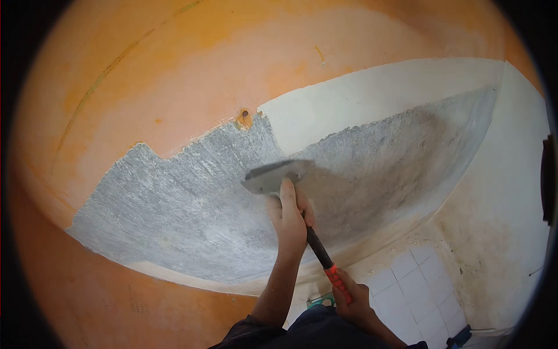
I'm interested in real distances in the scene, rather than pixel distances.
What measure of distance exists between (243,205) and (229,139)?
0.161 m

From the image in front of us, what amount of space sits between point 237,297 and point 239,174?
1.243 meters

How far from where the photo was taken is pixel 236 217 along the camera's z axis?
14.93 inches

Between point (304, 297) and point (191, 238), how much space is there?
1.655m

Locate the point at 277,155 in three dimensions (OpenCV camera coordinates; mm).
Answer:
(-7, -39, 282)

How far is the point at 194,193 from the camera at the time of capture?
0.949ft

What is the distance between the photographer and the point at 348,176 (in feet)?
1.244

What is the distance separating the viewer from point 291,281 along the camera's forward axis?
30.8cm

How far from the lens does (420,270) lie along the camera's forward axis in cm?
142.9

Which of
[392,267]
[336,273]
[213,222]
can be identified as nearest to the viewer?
[336,273]

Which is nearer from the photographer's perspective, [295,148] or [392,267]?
[295,148]

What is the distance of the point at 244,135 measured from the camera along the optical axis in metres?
0.238

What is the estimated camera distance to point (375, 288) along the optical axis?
1.462m

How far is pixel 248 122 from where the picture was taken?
225mm

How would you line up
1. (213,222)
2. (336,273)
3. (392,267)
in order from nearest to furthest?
(336,273)
(213,222)
(392,267)

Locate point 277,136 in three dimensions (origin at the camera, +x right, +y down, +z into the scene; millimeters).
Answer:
(-6, -63, 254)

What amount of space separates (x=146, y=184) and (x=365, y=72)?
0.384m

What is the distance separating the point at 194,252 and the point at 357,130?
1.748ft

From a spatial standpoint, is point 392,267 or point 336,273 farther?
point 392,267

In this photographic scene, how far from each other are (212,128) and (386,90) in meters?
0.276

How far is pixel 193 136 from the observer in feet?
0.708

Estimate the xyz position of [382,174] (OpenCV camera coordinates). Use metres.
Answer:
(0.264, -0.015, 0.417)
